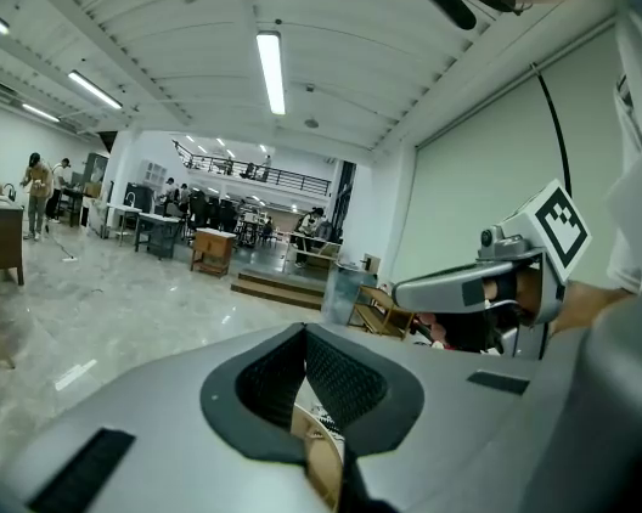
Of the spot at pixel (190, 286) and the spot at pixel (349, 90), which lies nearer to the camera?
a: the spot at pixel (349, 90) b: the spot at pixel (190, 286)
a

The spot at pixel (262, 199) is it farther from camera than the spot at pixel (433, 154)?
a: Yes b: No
a

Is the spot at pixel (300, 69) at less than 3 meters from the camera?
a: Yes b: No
a

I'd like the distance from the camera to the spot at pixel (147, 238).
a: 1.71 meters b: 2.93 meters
b

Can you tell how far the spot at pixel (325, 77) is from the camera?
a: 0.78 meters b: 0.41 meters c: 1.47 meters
c

